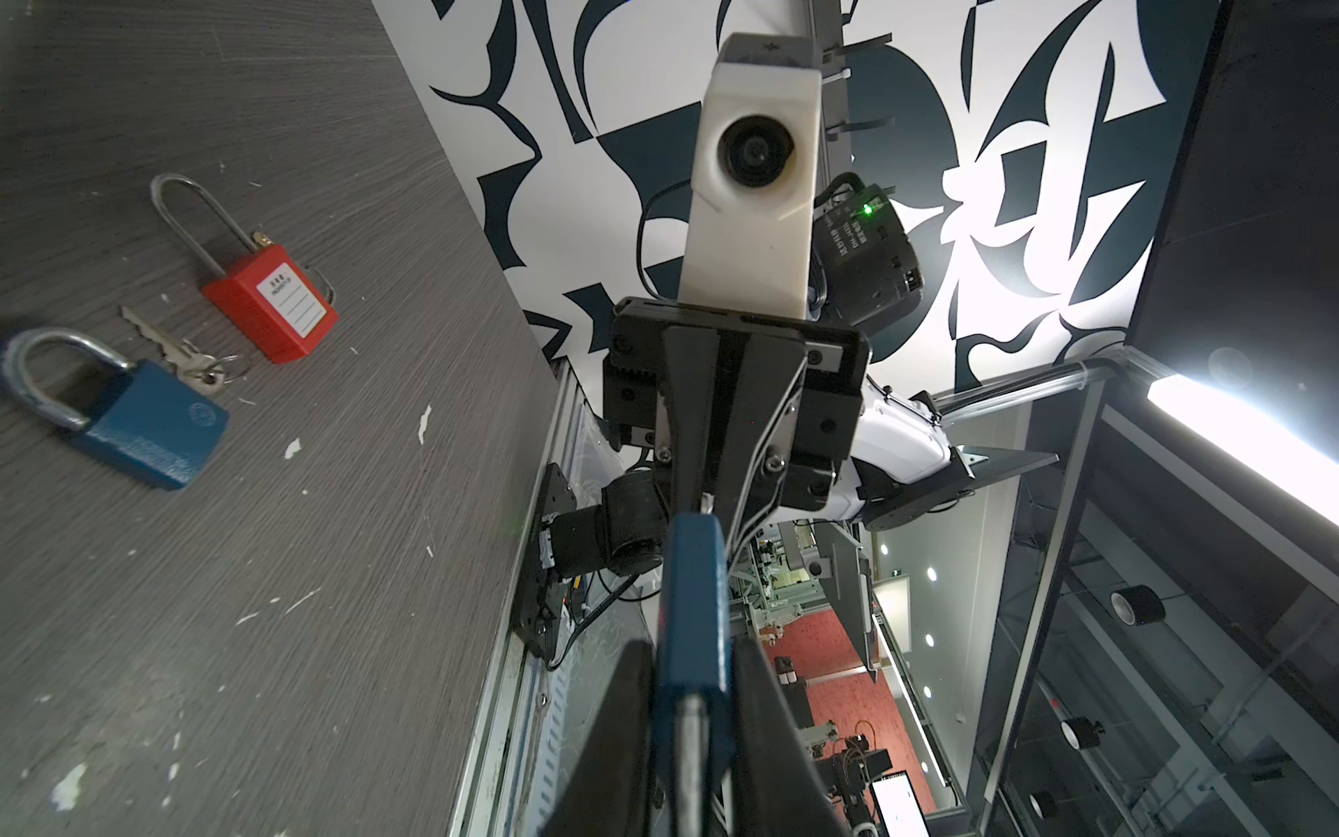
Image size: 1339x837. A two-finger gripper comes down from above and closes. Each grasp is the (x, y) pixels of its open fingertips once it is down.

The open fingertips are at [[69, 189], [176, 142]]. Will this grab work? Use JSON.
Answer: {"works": false, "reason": "slips"}

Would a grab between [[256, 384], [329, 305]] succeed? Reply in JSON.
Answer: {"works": true}

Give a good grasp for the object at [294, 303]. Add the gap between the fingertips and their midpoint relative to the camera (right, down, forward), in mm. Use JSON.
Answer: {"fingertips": [[185, 314], [268, 235]], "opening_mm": 73, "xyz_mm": [-230, -61, 235]}

